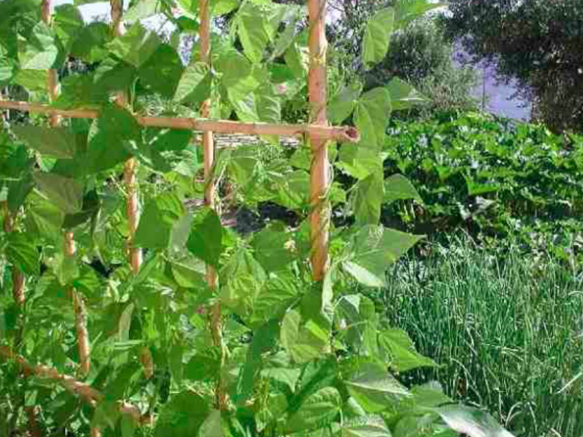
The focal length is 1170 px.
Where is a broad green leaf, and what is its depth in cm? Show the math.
Position in the image: (255, 358)
Edge pixels: (236, 402), (273, 319)
Span in pixels = √((273 − 236)² + (402 − 319)²) = 91 px
Actual span ≈ 13.0 cm
Distance from the camera = focal length × actual span / span in pixels = 1170 × 13.0 / 91 = 167.1 cm
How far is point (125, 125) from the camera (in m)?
1.72
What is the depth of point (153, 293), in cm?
174.9
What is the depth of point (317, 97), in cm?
167.9
